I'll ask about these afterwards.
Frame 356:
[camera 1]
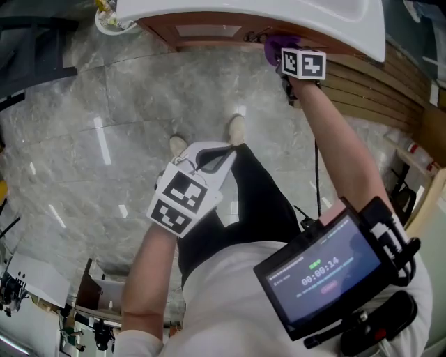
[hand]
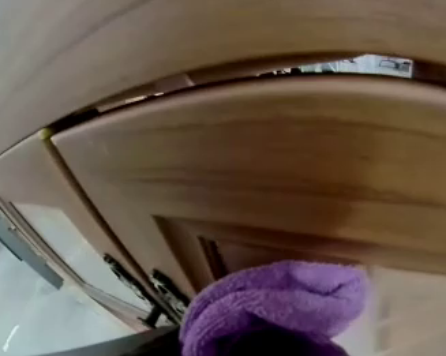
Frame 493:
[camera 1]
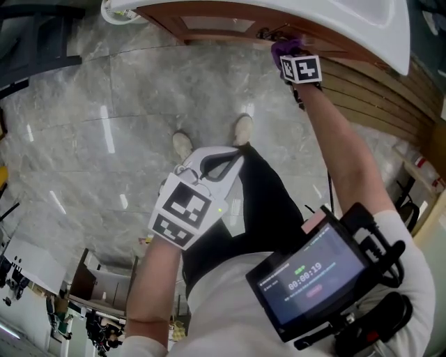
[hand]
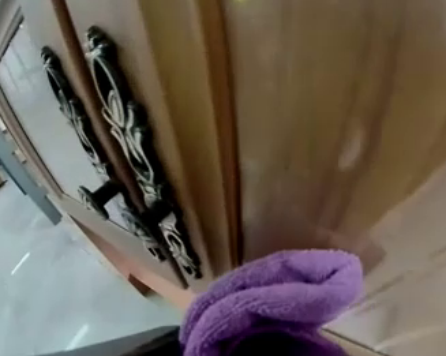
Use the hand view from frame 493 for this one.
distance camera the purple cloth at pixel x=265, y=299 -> 2.7 in
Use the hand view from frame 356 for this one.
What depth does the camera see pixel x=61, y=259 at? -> 9.5 in
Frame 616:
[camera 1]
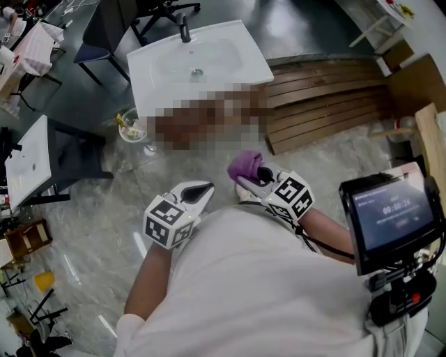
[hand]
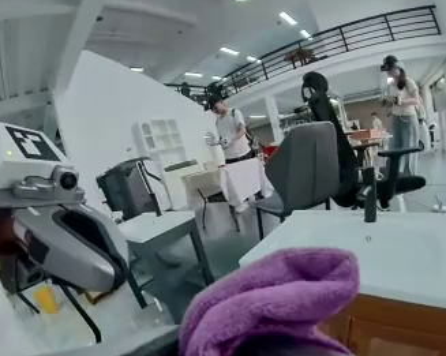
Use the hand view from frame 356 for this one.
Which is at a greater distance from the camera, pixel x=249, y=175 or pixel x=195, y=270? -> pixel x=195, y=270
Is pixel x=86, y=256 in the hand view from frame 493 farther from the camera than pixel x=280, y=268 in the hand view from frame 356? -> yes
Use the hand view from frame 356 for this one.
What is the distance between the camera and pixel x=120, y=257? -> 4.6 in
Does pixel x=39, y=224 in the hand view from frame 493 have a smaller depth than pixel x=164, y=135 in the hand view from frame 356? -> no
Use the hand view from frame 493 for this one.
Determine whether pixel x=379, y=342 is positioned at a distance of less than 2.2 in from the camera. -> no
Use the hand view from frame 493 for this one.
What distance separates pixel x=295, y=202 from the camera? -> 2.7 in
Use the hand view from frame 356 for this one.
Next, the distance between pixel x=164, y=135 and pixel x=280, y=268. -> 2.6 in
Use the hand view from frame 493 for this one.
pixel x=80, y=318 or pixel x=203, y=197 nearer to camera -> pixel x=203, y=197
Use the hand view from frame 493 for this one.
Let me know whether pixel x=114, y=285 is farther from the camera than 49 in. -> no
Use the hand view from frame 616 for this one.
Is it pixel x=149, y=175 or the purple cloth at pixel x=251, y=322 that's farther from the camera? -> pixel x=149, y=175
